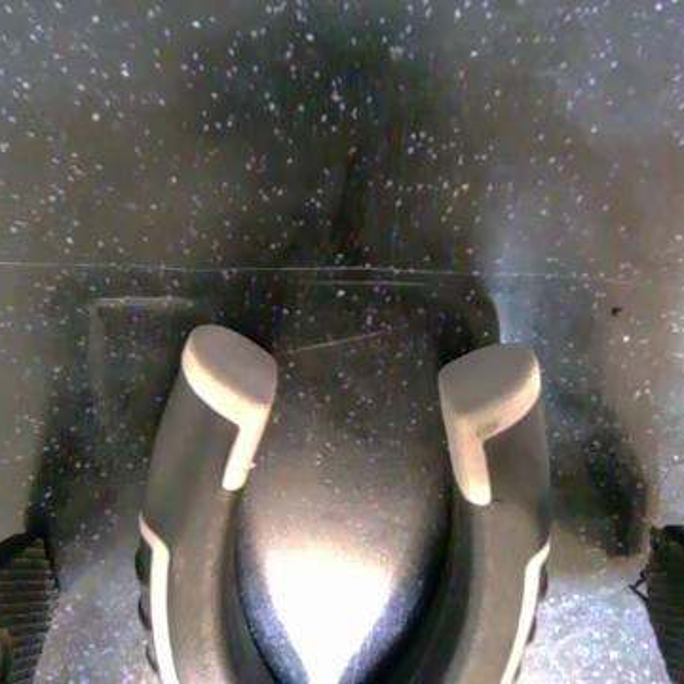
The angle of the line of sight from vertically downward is 20°.
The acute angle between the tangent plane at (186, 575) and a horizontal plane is 10°.
